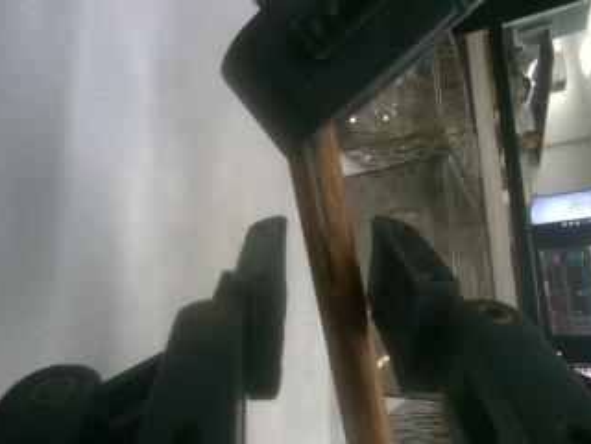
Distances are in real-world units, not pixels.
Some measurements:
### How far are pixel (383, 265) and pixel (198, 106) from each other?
117mm.

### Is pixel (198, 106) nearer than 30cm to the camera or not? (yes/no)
Yes.

